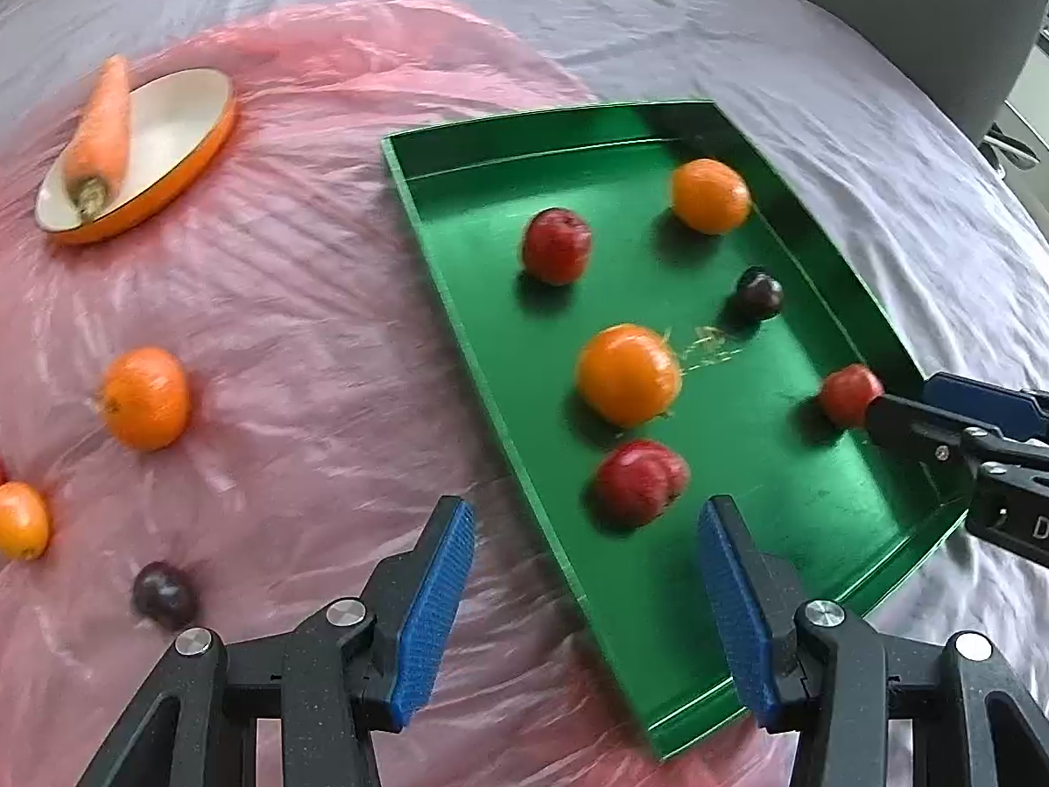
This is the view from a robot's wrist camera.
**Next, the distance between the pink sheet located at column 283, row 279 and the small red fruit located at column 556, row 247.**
5.2 inches

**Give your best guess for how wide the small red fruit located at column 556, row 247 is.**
1.2 inches

